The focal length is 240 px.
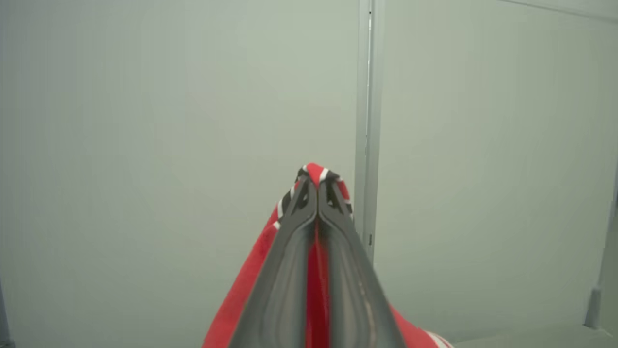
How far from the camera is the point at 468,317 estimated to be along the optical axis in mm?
800

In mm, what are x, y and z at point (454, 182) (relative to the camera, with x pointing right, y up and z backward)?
(451, -26, -730)

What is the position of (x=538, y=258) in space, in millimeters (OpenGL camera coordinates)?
(801, -298, -802)

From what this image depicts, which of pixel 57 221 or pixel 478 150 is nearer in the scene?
pixel 57 221

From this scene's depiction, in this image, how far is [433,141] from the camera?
2.314 ft

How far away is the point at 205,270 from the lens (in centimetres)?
66.0

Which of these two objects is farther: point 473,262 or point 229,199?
point 473,262

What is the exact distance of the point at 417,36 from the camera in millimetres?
657

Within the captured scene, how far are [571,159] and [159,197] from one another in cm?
130.4

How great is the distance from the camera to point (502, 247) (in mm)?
779

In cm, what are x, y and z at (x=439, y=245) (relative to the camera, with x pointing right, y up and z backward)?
(41.2, -22.7, -75.1)

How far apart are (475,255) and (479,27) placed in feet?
2.33

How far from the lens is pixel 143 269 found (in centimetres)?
63.9

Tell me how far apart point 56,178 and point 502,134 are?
127.3cm

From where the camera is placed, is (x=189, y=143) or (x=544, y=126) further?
(x=544, y=126)

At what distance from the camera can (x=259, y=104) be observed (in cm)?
63.1

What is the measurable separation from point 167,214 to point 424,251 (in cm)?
76.2

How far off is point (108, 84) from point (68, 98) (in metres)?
0.10

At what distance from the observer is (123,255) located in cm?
62.8

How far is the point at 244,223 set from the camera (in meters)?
0.66

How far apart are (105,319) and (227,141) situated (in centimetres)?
60.6
